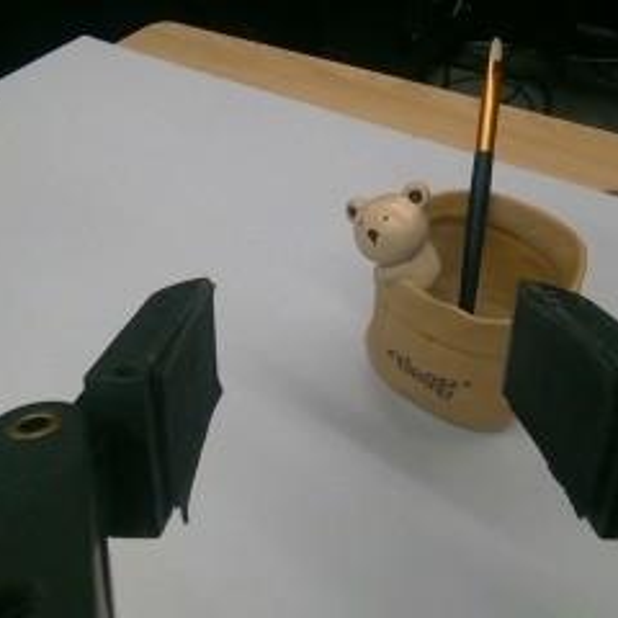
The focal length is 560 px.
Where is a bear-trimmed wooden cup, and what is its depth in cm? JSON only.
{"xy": [439, 348], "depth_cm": 21.3}
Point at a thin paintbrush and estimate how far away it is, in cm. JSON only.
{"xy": [490, 91], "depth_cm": 22.2}
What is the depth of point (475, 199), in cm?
22.6
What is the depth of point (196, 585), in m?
0.221
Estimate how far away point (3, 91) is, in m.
0.523
